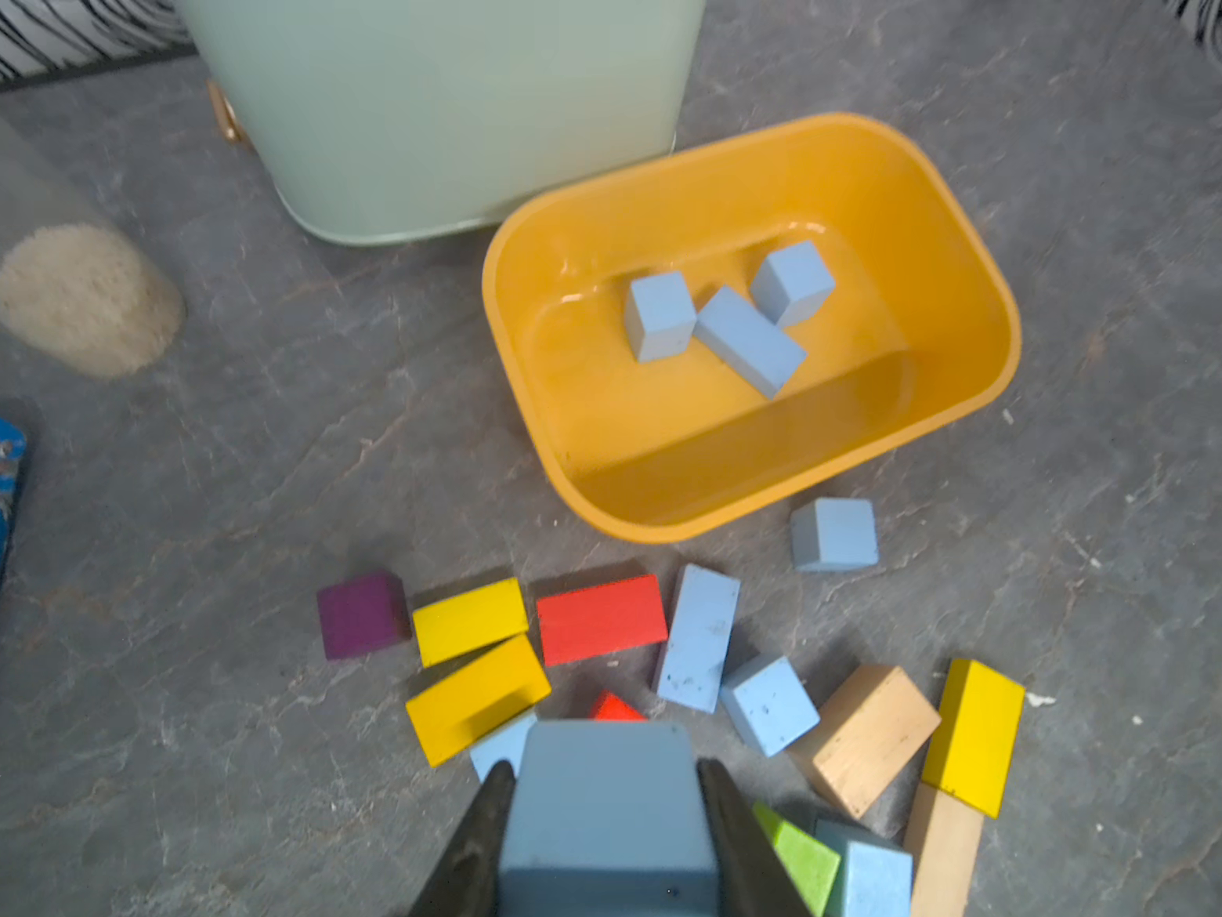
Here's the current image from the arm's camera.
Is the blue cube at x=795, y=282's pixel x-coordinate less than half the image width?

no

If the blue cube at x=795, y=282 must leave the photo by the nearest side, which way does it travel, left or right?

right

Which is safer from a crop that removes the top part of the photo, the blue cube at x=795, y=282 or the blue block at x=691, y=664?

the blue block

With y measured downward from the top of the image, whose center has the higher y number, the blue block at x=691, y=664 or the blue cube at x=795, y=282?

the blue block

